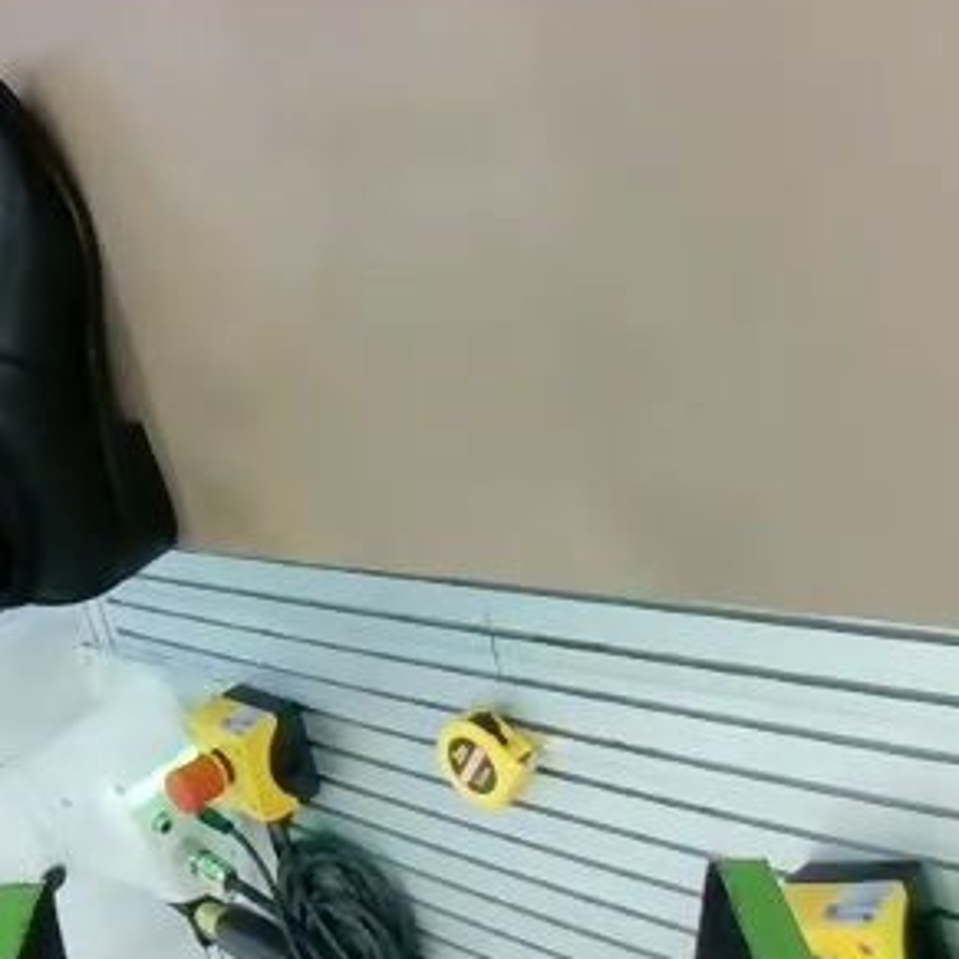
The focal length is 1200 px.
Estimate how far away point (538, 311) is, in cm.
39.6
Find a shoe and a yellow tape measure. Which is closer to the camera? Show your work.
Shoe: pixel (57, 469), depth ≈ 56.8 cm
Yellow tape measure: pixel (482, 749), depth ≈ 70.7 cm
Comparison: 56.8 < 70.7
Answer: shoe
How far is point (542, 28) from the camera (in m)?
0.347
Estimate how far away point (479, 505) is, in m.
0.456
